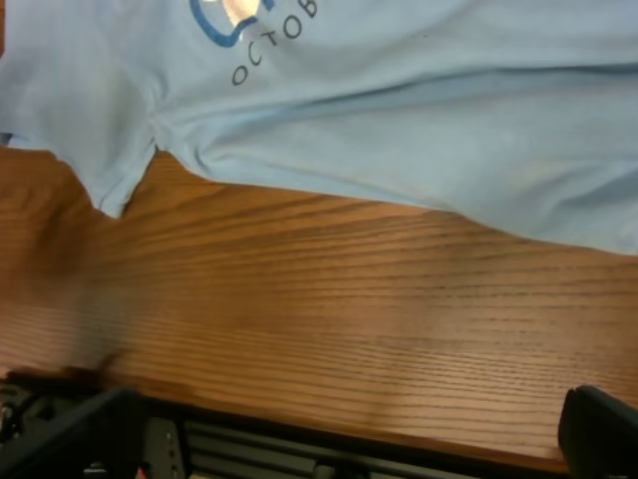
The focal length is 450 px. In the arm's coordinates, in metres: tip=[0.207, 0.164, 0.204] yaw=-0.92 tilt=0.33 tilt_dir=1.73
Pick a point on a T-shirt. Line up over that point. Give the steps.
T-shirt: pixel (581, 121)
Spot straight below the gripper: (450, 214)
Error right in the image ≈ 0.067 m
Error up in the image ≈ 0.060 m
Image right, in the arm's axes = (cos(yaw), sin(yaw)) = (cos(-0.92), sin(-0.92)) = (0.606, -0.796)
Image up, in the arm's axes = (-sin(yaw), cos(yaw)) = (0.796, 0.606)
Move = error right * image right + error up * image up = 0.067 * (0.606, -0.796) + 0.060 * (0.796, 0.606) = (0.088, -0.017) m
Goal = tip + move = (0.207, 0.164) + (0.088, -0.017) = (0.295, 0.147) m
Distance to move = sqrt(0.088^2 + (-0.017)^2) = 0.090 m
Already lined up (within 0.02 m)? 0.090 >= 0.02, so no
